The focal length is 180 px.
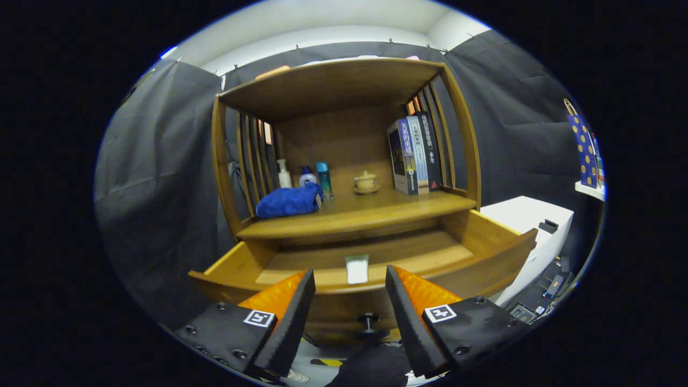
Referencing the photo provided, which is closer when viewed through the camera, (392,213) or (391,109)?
(392,213)

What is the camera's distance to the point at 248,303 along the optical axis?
0.076 metres

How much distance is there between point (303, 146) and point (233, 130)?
83.4 cm

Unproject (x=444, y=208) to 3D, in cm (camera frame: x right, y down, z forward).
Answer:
(20.3, 2.0, 33.4)

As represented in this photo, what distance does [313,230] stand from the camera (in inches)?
13.43

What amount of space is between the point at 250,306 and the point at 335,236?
0.451 metres

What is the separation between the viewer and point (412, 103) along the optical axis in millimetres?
574

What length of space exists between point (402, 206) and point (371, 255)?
0.532 ft

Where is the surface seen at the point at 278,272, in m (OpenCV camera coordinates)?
(-0.176, 0.206, 0.384)

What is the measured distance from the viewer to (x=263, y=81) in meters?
0.290

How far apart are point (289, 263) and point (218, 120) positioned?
464mm

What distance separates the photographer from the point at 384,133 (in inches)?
26.04

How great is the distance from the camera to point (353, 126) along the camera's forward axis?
65.8 cm

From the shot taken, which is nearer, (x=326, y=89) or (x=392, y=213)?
(x=392, y=213)

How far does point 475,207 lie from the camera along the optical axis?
33.0 centimetres

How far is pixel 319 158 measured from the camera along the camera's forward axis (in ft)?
2.259

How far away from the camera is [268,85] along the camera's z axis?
0.318 metres

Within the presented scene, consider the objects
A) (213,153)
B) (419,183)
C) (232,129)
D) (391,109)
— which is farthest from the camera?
(232,129)

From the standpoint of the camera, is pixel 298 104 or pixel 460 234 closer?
pixel 460 234

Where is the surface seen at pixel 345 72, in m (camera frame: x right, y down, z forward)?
(-0.007, -0.373, 0.330)

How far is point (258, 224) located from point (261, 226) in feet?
0.093

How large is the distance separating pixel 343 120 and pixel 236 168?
0.914 m

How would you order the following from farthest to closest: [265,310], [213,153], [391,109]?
[391,109], [213,153], [265,310]
